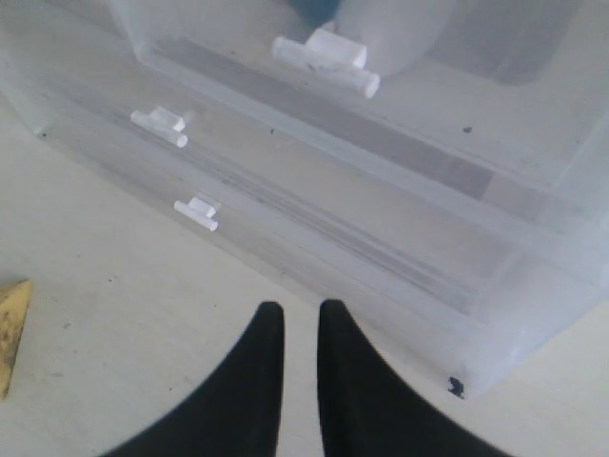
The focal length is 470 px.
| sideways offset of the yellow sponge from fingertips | 0.166 meters to the left |
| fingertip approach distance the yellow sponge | 0.142 meters |
